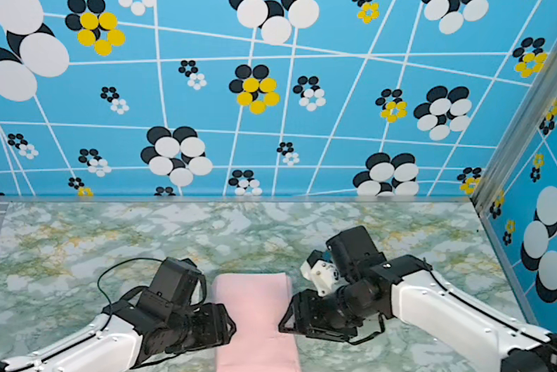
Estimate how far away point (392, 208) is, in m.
1.213
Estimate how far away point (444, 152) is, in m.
1.172
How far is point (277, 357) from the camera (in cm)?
89.5
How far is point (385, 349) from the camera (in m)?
0.984
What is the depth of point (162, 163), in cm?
119.8
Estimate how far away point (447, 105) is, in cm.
107.4
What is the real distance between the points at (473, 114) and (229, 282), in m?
0.629
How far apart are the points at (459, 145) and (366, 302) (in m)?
0.655
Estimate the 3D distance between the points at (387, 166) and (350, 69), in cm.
28.1
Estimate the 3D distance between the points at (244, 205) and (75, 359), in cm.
74.8
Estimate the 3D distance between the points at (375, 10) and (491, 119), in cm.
37.9
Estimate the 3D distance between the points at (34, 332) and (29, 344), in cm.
2.4
